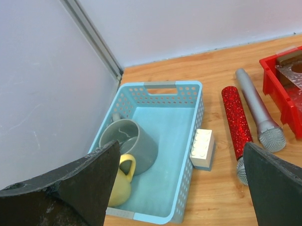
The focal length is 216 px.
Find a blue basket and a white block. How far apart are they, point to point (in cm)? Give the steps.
Blue basket: pixel (187, 164), depth ≈ 40.0 cm
White block: pixel (202, 146), depth ≈ 40.3 cm
Gap in the image plane ≈ 4.3 cm
Depth gap = 40.3 - 40.0 = 0.3 cm
Straight-line distance = √(gap in the image plane² + depth gap²) = √(4.3² + 0.3²) = 4.3 cm
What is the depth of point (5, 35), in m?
0.385
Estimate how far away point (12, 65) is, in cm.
39.2
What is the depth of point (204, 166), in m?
0.419
